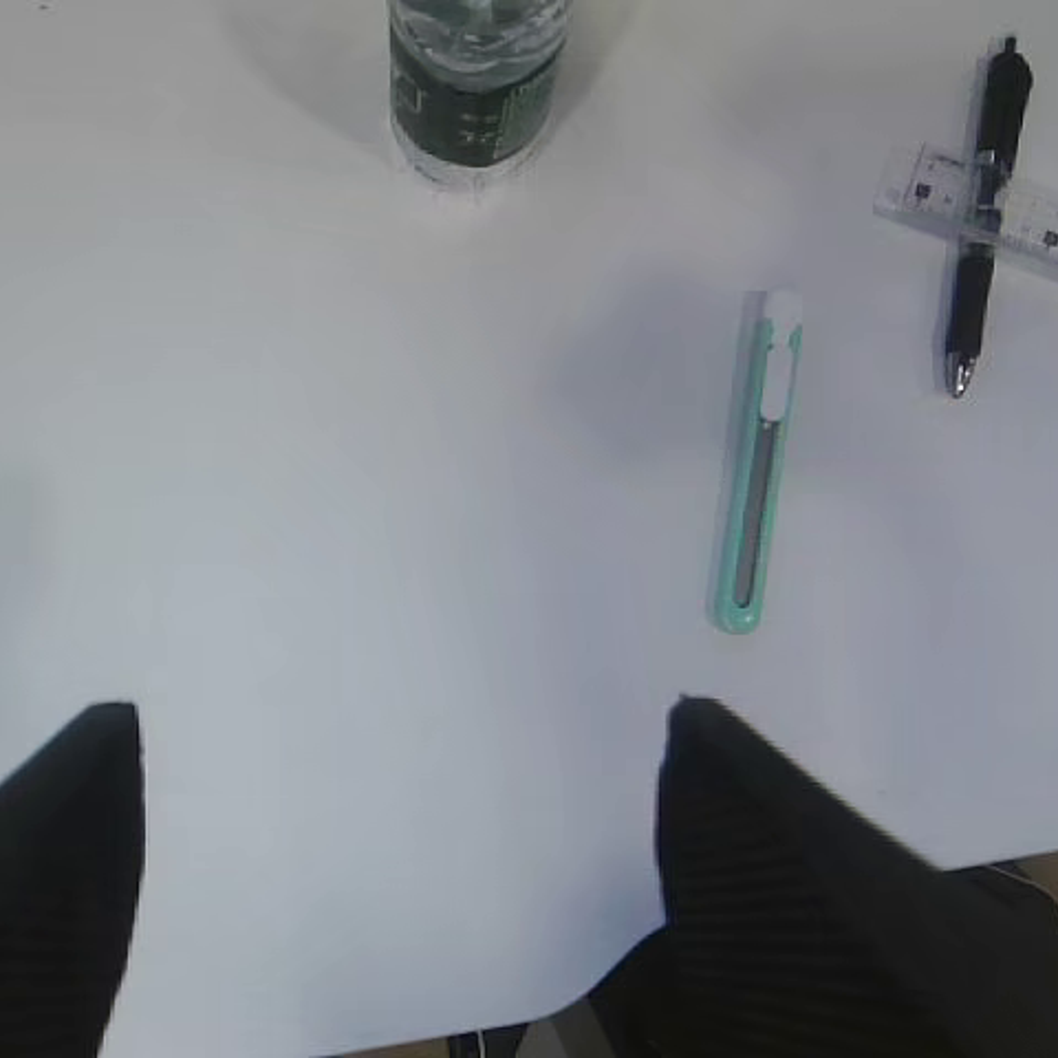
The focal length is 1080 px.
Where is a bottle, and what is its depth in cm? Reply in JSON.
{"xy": [474, 60], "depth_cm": 33.6}
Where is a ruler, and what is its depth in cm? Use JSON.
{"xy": [924, 192], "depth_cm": 42.3}
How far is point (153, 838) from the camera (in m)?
0.387
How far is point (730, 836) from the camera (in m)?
0.099
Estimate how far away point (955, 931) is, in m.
0.075
